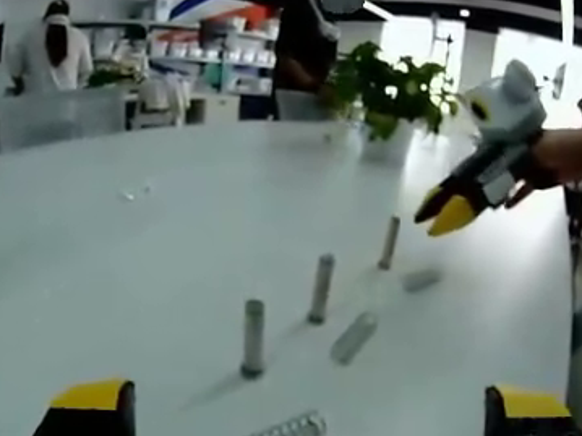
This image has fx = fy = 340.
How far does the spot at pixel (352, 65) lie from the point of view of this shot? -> Approximately 0.885 m.
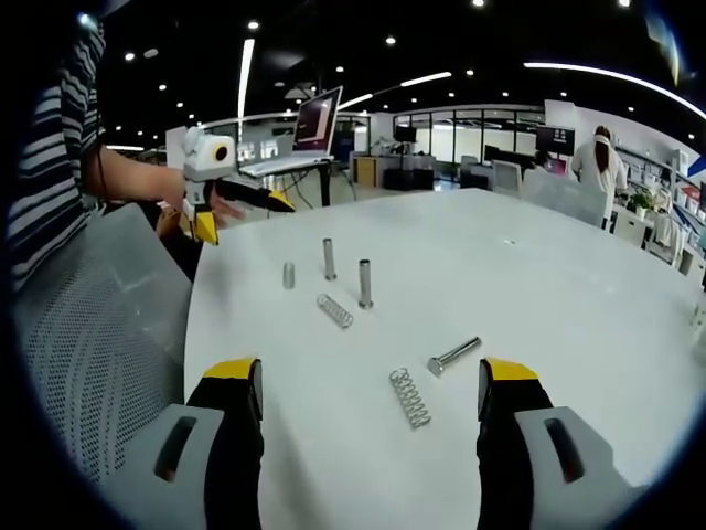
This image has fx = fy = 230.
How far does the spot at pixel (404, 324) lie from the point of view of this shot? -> Approximately 0.238 m.
